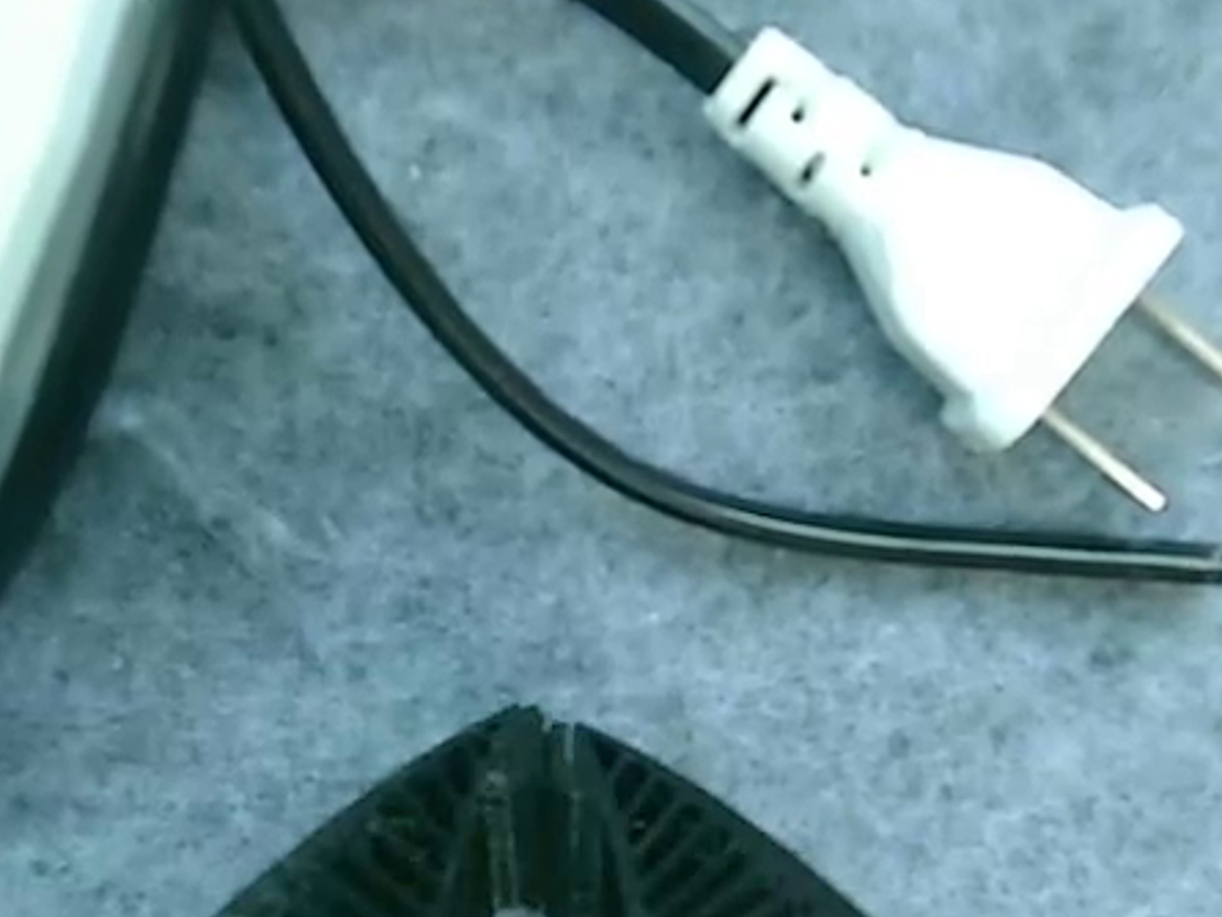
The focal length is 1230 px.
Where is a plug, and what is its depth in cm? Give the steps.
Position in the image: (998, 270)
Edge pixels: (922, 375), (1023, 158)
Size in the image = sqrt((1023 - 922)^2 + (375 - 158)^2) = 239 px
Actual size ≈ 2.2 cm
Distance = focal length * actual size / size in the image = 1230 * 2.2 / 239 = 11.3 cm
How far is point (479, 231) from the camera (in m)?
0.128
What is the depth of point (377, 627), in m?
0.131
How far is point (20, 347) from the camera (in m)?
0.100
